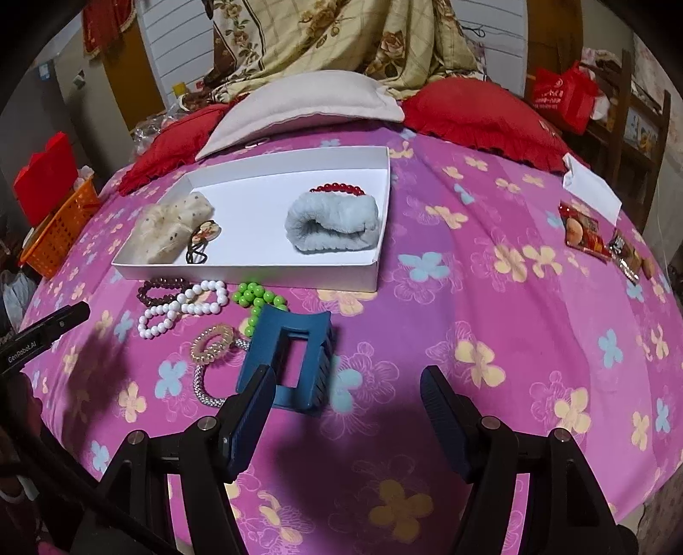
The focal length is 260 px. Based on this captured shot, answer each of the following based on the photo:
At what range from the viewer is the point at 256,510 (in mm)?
120

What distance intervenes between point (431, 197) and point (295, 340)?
0.689ft

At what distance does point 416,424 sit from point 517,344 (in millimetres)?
94

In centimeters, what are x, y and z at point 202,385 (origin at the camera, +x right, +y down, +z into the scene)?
(-10.7, 6.2, 17.3)

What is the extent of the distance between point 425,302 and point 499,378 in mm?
79

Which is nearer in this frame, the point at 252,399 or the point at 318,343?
the point at 252,399

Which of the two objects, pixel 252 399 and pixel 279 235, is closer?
pixel 252 399

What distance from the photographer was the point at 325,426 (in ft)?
0.492

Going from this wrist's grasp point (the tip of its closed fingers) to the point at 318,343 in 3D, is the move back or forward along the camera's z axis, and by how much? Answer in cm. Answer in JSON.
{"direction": "forward", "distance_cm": 2.5}

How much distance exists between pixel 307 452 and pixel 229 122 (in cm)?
58.1

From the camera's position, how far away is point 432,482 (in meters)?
0.121

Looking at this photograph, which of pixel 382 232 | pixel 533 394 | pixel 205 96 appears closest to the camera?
pixel 533 394

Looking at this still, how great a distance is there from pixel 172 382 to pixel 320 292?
0.147 m

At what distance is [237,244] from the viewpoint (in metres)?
0.258

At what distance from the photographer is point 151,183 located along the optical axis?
46.8 cm

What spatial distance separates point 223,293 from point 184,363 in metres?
0.072

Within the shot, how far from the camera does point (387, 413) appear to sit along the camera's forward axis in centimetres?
15.0

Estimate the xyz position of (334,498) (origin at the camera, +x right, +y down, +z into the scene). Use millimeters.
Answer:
(-5, 114, 123)

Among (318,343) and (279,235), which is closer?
(318,343)

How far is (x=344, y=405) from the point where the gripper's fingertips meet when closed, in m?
0.038

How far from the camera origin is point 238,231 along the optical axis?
0.888 feet

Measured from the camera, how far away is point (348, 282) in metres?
0.197

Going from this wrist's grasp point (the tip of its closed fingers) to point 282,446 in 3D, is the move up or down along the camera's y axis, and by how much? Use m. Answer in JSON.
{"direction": "down", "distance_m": 0.053}

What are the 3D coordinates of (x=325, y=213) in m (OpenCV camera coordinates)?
(-0.015, -0.073, 0.206)

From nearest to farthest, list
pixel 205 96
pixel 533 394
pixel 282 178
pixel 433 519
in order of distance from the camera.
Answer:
1. pixel 433 519
2. pixel 533 394
3. pixel 282 178
4. pixel 205 96

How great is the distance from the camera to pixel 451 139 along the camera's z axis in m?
0.358

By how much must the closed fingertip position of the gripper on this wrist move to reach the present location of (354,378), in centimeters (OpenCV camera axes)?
(0.5, 1.2, 3.6)
